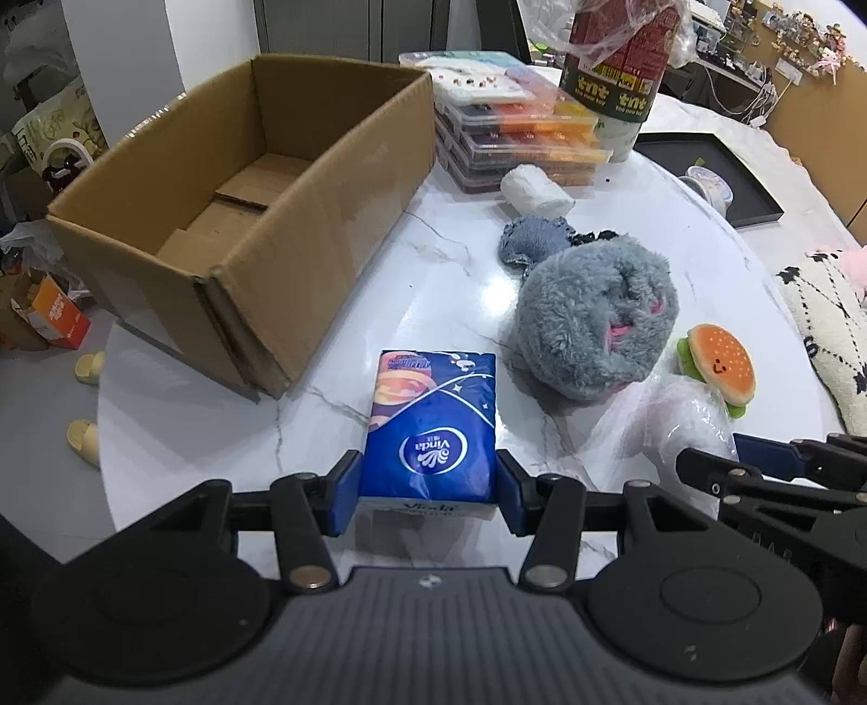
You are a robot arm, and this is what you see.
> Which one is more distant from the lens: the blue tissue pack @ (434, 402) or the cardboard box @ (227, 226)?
the cardboard box
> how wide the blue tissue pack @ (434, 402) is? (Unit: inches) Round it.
Best guess: 2 inches.
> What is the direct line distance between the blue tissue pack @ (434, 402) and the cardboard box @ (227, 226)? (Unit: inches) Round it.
It comes to 8 inches.
